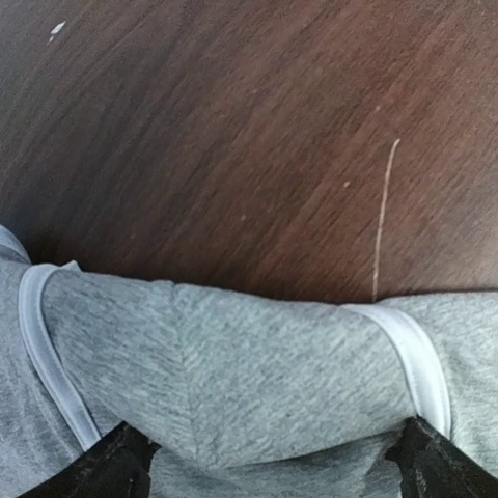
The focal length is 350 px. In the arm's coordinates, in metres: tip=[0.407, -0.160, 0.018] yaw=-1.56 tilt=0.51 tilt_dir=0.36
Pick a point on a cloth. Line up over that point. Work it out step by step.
Cloth: at (266, 398)
Spot straight below the gripper: (275, 440)
Error right in the image ~ -0.001 m
Error up in the image ~ 0.017 m
Image right, in the arm's axes = (cos(yaw), sin(yaw)) = (cos(-1.56), sin(-1.56)) = (0.011, -1.000)
Image up, in the arm's axes = (-sin(yaw), cos(yaw)) = (1.000, 0.011)
Move = error right * image right + error up * image up = -0.001 * (0.011, -1.000) + 0.017 * (1.000, 0.011) = (0.017, 0.001) m
New position = tip + move = (0.407, -0.160) + (0.017, 0.001) = (0.424, -0.159) m
Distance to move = sqrt(0.017**2 + 0.001**2) = 0.017 m
Lined up before the move (within 0.02 m)? 0.017 < 0.02, so yes
